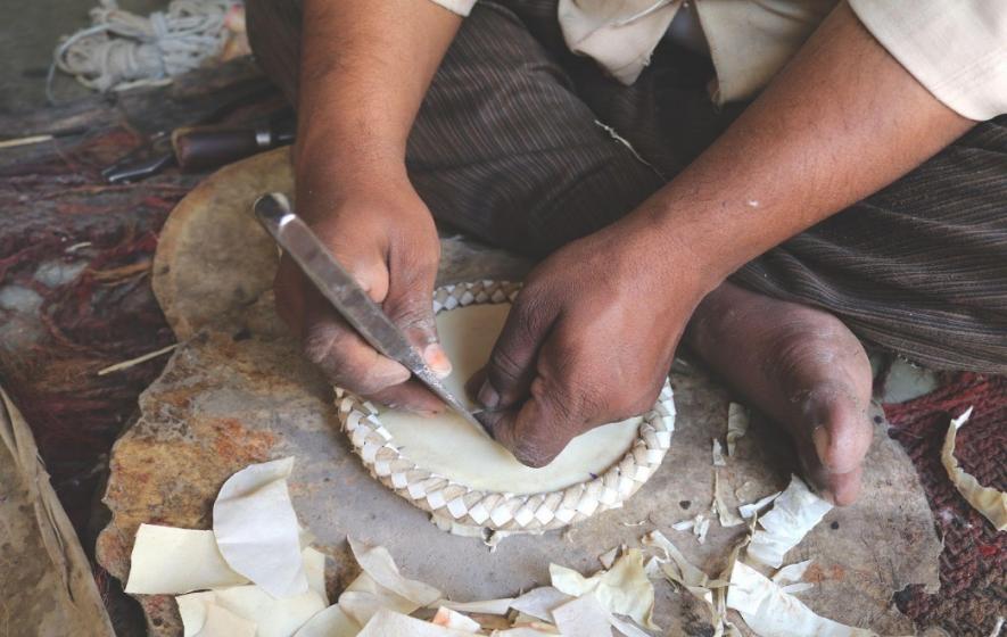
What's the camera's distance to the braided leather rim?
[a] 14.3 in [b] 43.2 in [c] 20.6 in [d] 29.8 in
[d]
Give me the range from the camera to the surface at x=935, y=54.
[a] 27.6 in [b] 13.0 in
[a]
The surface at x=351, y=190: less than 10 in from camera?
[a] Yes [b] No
[b]
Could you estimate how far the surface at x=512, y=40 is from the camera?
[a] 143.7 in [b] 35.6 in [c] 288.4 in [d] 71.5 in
[b]
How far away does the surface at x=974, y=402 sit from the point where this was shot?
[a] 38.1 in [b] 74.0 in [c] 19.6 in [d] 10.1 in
[a]
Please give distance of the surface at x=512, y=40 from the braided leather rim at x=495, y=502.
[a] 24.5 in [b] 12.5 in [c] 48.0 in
[b]
